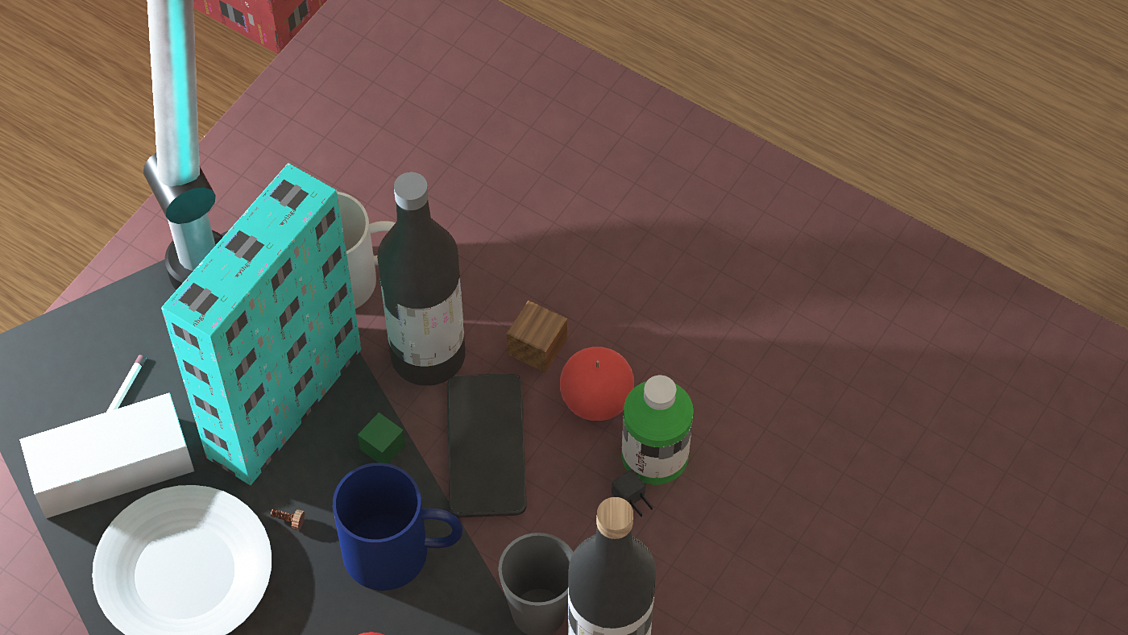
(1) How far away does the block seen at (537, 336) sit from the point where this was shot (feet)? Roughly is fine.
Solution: 7 feet
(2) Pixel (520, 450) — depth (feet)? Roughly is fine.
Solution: 7 feet
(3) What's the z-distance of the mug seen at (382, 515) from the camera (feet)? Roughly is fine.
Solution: 7 feet
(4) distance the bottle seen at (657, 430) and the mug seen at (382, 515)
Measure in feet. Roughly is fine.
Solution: 1 foot
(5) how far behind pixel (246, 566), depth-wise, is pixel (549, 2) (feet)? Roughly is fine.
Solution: 5 feet
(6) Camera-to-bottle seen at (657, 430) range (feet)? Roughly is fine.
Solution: 7 feet
